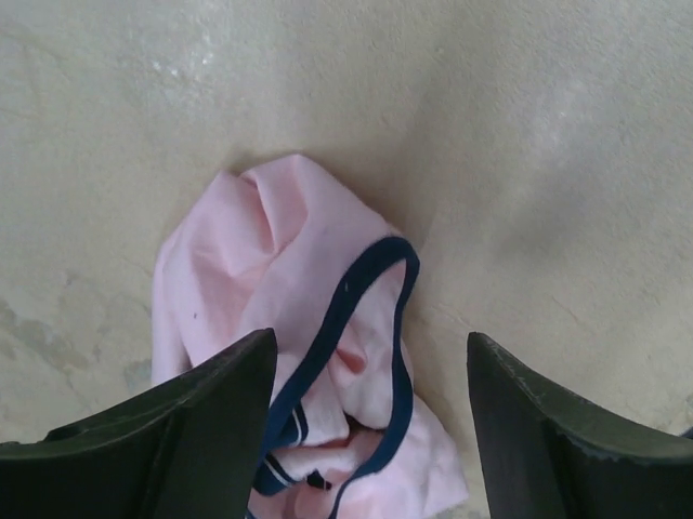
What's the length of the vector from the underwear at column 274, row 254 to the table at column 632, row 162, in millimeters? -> 121
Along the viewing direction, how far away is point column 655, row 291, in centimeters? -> 16.6
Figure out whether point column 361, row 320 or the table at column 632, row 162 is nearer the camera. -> table at column 632, row 162
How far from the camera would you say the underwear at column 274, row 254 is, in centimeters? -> 16.2
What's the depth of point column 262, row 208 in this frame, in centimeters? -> 16.3
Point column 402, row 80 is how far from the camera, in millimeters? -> 139
